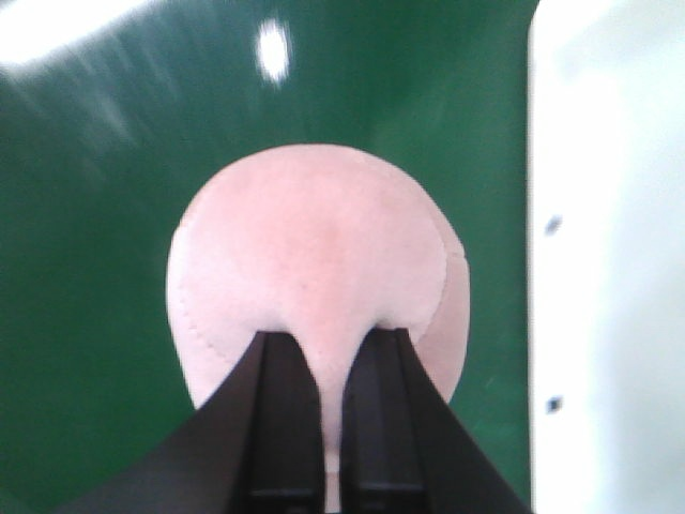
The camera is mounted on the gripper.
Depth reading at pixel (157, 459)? about 7.1 cm
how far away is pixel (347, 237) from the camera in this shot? about 11.3 cm
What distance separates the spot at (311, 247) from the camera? about 11.1 cm
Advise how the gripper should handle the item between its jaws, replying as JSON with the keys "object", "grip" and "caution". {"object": "soft-looking pink item", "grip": "gentle but firm pinch on the gathered part", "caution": "avoid jerky motion so it doesn't slip out"}
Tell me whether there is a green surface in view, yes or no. Yes, a dark green one.
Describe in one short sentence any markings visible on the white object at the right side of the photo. It has small dark spots along its left edge.
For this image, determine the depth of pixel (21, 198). about 23.7 cm
